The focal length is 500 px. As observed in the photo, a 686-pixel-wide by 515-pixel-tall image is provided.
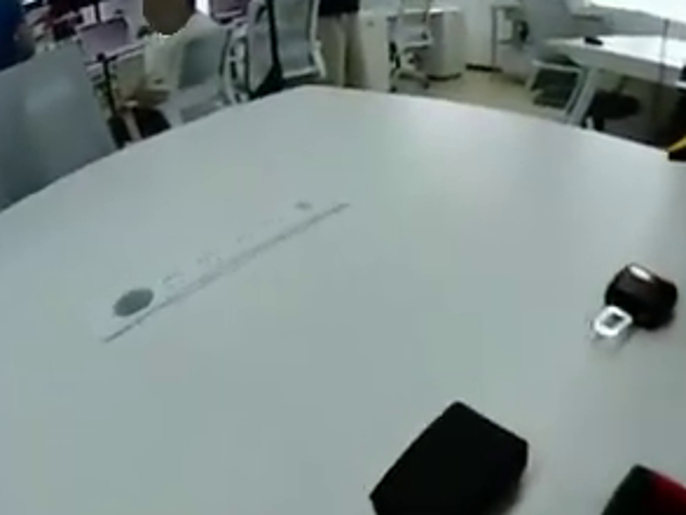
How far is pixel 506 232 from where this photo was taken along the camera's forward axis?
0.447 m

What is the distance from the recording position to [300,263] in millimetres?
439

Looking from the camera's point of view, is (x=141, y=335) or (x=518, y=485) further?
(x=141, y=335)

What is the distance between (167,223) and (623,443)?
0.502m

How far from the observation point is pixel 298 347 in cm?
34.4

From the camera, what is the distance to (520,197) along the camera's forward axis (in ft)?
1.677

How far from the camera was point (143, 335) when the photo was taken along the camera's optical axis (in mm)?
375

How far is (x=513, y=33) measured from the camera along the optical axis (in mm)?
4357

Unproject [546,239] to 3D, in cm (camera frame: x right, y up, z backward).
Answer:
(18.7, 1.9, -43.0)

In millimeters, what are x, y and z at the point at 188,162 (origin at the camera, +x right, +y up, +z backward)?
(-241, 148, -734)

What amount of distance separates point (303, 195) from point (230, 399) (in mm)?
306

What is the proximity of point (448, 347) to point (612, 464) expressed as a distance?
135mm

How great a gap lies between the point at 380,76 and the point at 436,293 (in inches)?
151.39

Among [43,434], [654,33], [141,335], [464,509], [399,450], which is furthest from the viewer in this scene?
[654,33]

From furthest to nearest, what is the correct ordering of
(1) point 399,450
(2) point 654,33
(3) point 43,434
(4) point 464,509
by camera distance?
(2) point 654,33, (3) point 43,434, (1) point 399,450, (4) point 464,509

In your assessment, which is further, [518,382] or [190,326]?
[190,326]

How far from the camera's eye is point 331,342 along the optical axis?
13.57 inches

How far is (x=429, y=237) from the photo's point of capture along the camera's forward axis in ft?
1.490

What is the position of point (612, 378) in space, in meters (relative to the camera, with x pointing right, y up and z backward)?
(0.172, -0.076, -0.279)

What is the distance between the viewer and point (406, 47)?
4.533m

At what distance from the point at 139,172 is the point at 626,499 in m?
0.762

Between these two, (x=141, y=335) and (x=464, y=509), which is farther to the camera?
(x=141, y=335)

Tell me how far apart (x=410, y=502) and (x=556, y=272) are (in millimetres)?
250
